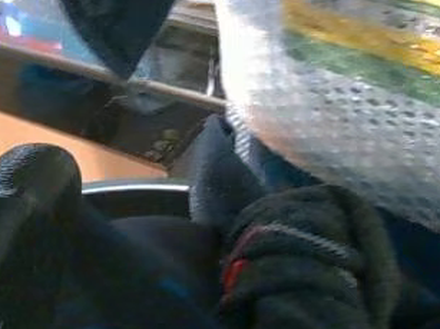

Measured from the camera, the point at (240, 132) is 0.295 meters away.
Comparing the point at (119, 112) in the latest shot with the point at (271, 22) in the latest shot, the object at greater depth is the point at (119, 112) in the latest shot.
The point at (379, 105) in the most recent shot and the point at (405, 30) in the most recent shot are 0.037 meters apart.
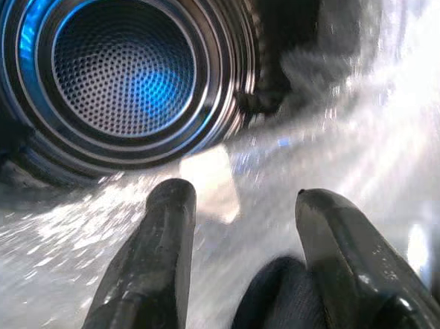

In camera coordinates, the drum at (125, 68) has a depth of 0.710 meters.
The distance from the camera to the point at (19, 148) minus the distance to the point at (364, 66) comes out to 0.327 meters.
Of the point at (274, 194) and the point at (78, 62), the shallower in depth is the point at (274, 194).
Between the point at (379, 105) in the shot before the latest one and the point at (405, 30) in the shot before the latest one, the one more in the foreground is the point at (405, 30) in the shot before the latest one.
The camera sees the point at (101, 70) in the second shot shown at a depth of 0.695 meters.
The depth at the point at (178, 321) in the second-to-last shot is 0.107 meters.
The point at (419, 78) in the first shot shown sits 0.200 meters from the camera.
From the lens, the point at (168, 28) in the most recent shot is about 0.713 meters away.
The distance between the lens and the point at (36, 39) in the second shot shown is 0.627 meters.
